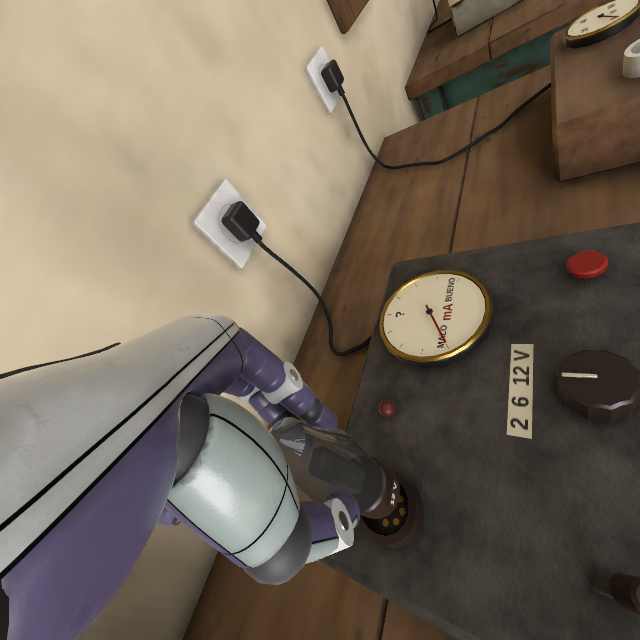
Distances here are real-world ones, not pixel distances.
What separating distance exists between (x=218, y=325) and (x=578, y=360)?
210mm

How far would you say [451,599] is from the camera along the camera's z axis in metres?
0.180

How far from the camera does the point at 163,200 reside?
35.1 cm

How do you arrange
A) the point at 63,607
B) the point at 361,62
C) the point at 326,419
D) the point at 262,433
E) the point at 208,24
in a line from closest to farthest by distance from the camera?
the point at 63,607 → the point at 262,433 → the point at 326,419 → the point at 208,24 → the point at 361,62

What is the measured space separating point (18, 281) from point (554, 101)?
604mm

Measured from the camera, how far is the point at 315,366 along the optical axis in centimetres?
46.9

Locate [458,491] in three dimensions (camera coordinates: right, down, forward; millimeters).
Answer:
(91, 113, 207)

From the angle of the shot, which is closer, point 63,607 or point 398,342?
point 63,607

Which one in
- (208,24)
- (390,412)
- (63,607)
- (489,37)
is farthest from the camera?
(489,37)

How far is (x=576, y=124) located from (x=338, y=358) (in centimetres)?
39.3

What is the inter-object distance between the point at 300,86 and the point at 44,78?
1.279 ft

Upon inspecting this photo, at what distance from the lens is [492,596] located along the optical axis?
0.564 ft

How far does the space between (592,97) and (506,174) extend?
0.127 m

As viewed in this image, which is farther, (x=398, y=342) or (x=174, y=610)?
(x=174, y=610)

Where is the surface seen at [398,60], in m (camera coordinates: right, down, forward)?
(0.219, -0.724, 0.878)

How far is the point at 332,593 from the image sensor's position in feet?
0.961

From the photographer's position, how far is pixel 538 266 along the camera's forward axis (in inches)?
10.48

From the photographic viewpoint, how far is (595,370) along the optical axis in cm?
18.4

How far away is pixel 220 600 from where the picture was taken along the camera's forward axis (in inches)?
13.67

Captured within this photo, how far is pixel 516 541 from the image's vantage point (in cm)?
17.9

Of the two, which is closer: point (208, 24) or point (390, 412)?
point (390, 412)

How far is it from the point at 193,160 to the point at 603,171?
1.651ft

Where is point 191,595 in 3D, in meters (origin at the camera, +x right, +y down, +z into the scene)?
(-0.146, 0.314, 0.358)
